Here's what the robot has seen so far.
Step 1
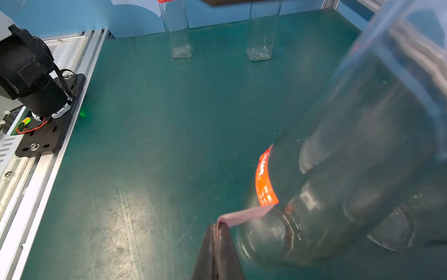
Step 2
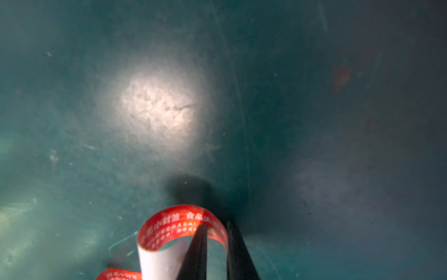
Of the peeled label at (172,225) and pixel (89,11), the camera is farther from the peeled label at (172,225).
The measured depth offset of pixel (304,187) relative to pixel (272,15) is 2.8 cm.
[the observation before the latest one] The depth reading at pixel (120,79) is 43.6 cm.
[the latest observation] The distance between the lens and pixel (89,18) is 5.6 cm.
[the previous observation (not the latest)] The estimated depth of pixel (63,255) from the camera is 24.4 cm.
